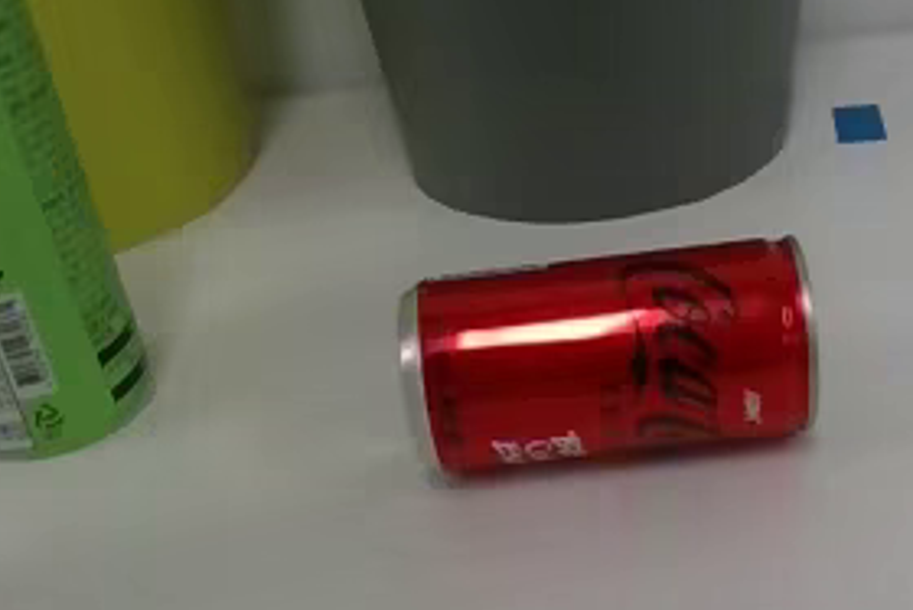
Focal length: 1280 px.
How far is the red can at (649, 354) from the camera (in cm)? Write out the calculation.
True size ≈ 10.0 cm
Opposite edges: (418, 382), (813, 335)
Size in the image = √((813 - 418)² + (382 - 335)²) = 398 px
Distance = focal length · true size / size in the image = 1280 · 10.0 / 398 = 32.2 cm
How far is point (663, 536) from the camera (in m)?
0.32
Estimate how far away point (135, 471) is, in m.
0.38
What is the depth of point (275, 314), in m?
0.45
